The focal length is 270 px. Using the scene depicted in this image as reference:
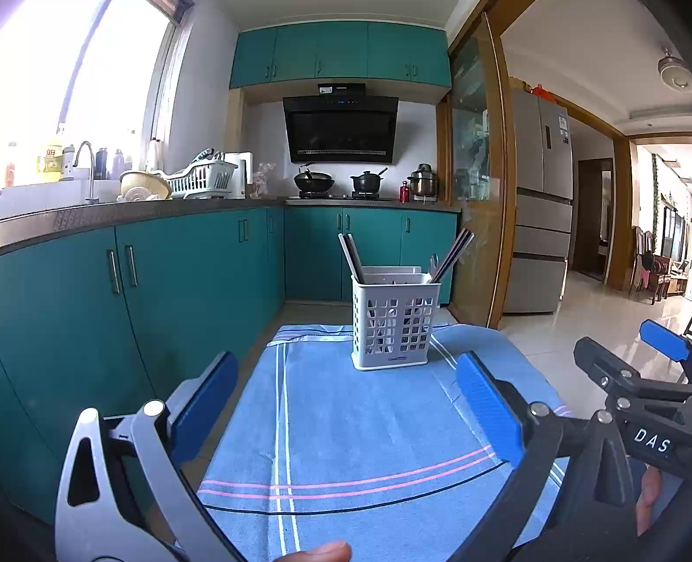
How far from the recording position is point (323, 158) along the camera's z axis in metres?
2.18

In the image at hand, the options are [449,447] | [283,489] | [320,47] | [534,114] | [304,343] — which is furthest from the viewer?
[320,47]

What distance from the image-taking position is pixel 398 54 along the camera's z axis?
1.55 meters

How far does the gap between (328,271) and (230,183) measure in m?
1.02

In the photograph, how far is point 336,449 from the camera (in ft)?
0.93

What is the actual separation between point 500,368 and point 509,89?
5.202ft

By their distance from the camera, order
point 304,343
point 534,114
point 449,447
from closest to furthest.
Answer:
point 449,447 → point 304,343 → point 534,114

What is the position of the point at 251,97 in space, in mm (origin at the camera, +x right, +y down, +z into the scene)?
(-863, -1663, 1919)

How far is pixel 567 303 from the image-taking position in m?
2.10

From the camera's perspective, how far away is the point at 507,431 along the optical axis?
0.07 m

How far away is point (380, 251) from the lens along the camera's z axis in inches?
76.41

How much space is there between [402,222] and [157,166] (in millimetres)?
1656

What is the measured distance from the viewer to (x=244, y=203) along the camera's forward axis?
3.833 feet

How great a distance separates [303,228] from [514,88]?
2.04m

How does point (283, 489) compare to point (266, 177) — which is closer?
point (283, 489)

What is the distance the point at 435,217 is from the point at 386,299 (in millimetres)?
1630

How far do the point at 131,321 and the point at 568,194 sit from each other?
107.37 inches

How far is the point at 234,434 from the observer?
0.29 metres

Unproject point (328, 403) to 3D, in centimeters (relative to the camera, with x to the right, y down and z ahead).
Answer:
(-2.5, 18.3, 37.2)

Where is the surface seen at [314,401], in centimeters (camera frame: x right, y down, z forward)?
(-4.8, 18.2, 37.5)

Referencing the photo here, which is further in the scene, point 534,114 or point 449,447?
point 534,114

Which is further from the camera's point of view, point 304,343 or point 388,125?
point 388,125

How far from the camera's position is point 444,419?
33.0 centimetres
